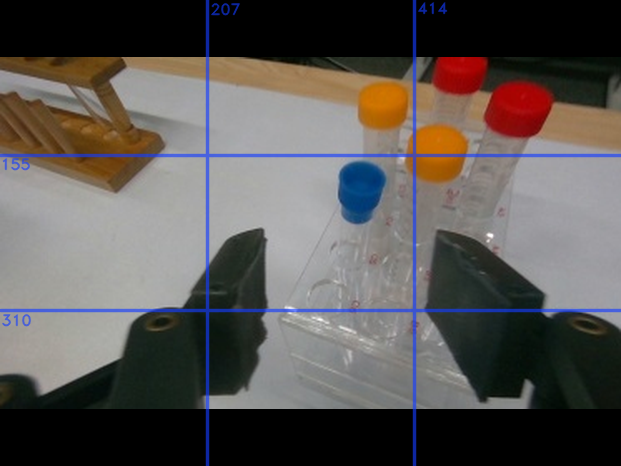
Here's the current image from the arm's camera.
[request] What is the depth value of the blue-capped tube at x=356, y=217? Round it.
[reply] 14 cm.
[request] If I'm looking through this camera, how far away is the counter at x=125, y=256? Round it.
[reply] 26 cm.
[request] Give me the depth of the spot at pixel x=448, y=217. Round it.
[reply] 17 cm.
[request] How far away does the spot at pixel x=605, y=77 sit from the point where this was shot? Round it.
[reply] 141 cm.
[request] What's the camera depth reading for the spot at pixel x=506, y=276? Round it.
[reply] 7 cm.
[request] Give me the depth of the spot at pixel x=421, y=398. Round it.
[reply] 17 cm.
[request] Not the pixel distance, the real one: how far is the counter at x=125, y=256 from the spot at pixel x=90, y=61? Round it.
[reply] 15 cm.
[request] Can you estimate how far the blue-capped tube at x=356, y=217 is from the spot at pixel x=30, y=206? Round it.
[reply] 31 cm.
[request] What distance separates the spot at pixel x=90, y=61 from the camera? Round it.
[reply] 28 cm.
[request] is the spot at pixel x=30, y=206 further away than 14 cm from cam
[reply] Yes.
